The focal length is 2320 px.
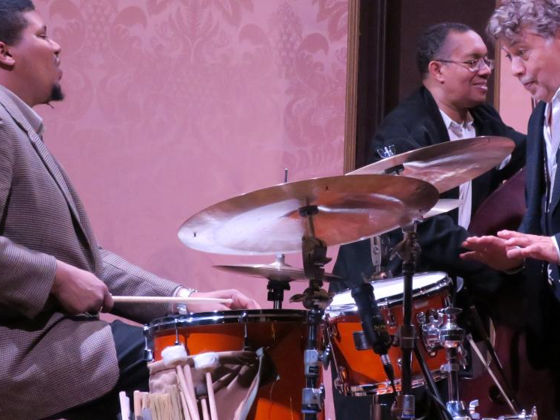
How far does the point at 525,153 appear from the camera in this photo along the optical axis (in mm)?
7817

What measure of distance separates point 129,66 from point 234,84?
42 cm

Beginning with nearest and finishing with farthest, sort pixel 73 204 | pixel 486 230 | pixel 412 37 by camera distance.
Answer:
pixel 73 204, pixel 486 230, pixel 412 37

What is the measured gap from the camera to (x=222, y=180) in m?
9.06

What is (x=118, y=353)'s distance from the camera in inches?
226

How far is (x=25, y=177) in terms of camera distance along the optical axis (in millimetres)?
5678

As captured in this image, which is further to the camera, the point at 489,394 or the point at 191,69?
the point at 191,69

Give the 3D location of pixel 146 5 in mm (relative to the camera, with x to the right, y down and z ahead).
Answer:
(-523, -800, 9094)

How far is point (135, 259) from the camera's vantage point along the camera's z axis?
29.2ft

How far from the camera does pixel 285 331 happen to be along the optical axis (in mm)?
5070

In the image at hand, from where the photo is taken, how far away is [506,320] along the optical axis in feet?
23.4

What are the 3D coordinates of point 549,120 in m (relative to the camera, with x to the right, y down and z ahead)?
(0.76, -0.26, 6.58)

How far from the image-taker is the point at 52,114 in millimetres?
8910

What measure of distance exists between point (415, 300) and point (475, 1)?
12.0 ft

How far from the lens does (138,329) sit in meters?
5.90

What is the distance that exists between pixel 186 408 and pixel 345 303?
933mm

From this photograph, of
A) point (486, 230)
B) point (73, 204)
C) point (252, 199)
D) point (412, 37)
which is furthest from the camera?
point (412, 37)

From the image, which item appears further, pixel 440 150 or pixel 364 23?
pixel 364 23

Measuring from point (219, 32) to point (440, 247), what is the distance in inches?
91.9

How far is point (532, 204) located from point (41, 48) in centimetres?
147

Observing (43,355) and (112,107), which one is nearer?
(43,355)

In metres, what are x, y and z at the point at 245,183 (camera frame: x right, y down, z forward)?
(-0.14, -0.11, 9.08)

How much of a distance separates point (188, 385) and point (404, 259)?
0.65 meters
